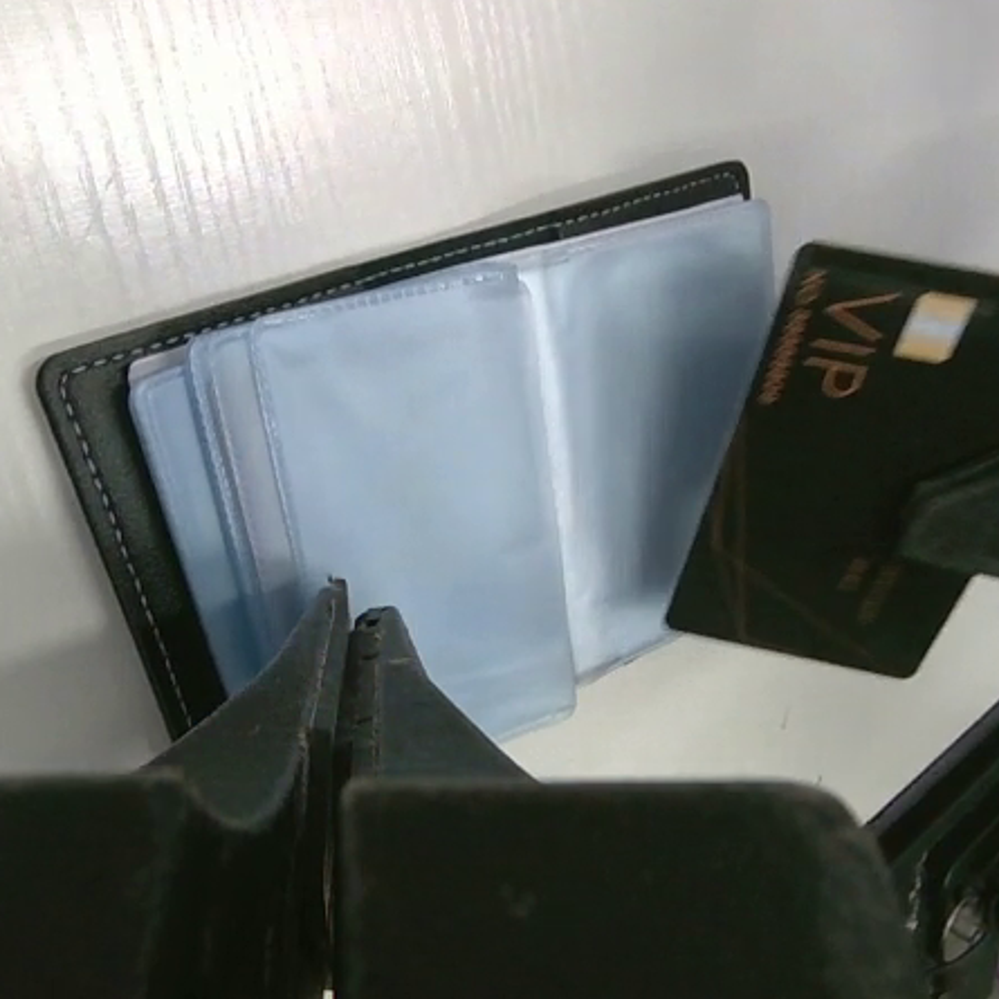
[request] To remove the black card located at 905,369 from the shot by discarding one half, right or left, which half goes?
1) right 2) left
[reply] 1)
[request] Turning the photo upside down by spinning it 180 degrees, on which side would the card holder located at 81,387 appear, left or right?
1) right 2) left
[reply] 1)
